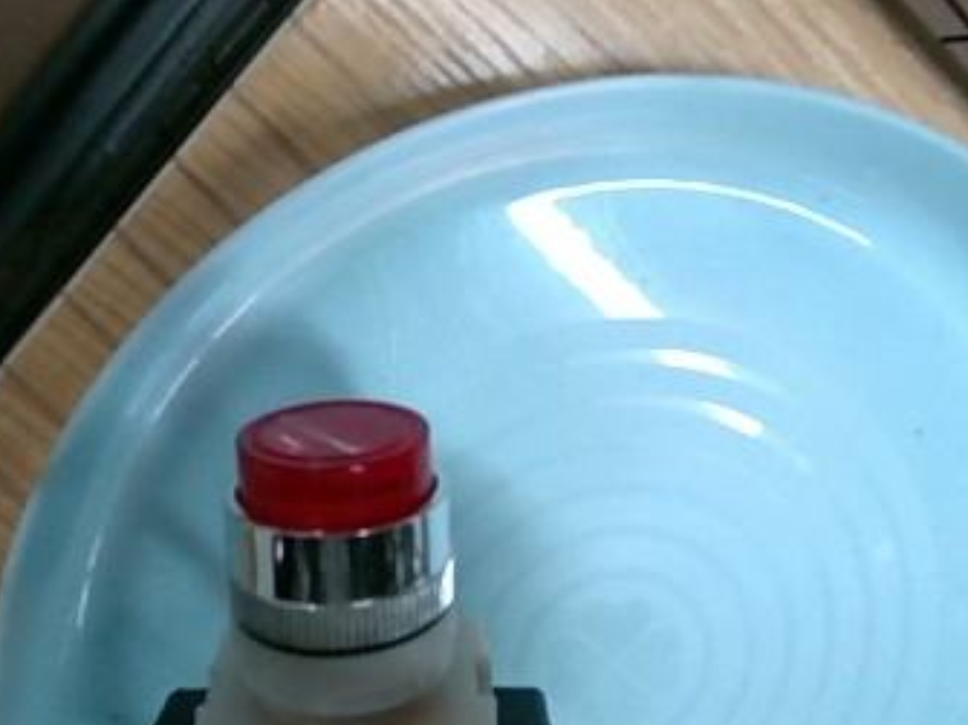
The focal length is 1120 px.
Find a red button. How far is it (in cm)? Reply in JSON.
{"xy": [333, 463], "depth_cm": 12.4}
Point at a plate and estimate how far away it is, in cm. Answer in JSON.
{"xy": [827, 463], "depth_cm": 17.6}
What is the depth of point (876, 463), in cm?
17.7
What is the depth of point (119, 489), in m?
0.15
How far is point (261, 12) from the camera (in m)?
0.17
